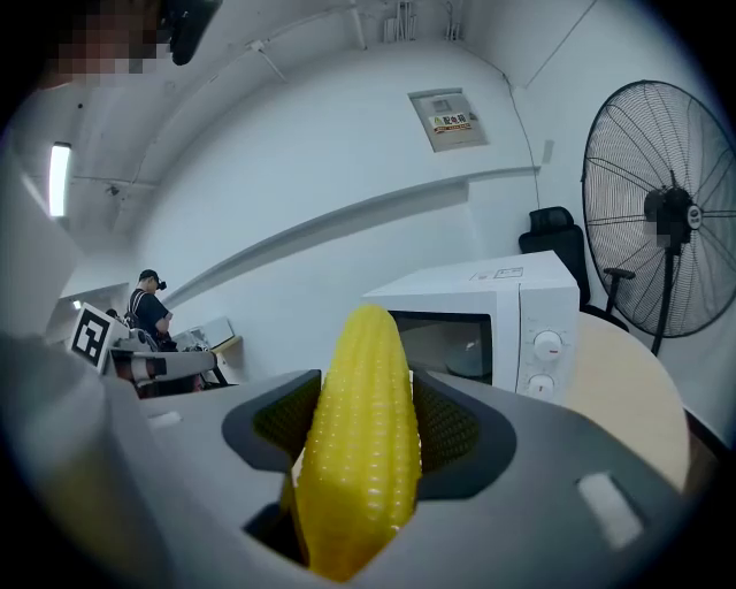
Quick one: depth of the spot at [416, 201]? 45.2 in
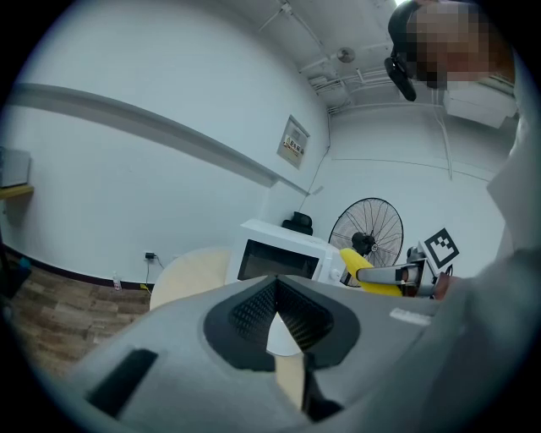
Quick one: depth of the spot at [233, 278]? 17.0 in
